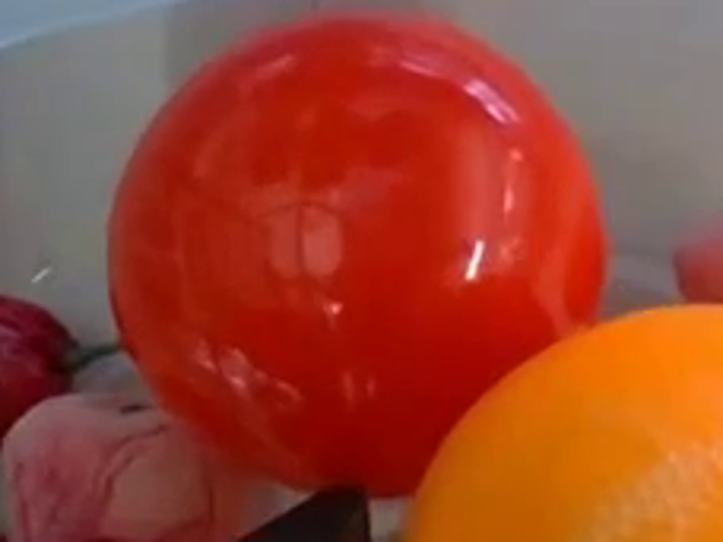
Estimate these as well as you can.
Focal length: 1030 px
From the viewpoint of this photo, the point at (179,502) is 0.109 m away.
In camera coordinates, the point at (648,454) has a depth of 0.068 m.
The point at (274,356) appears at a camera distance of 0.099 m.
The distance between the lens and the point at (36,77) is 0.160 m.
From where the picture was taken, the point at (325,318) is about 0.096 m away.
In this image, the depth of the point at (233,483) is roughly 0.109 m.
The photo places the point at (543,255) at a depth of 0.099 m.
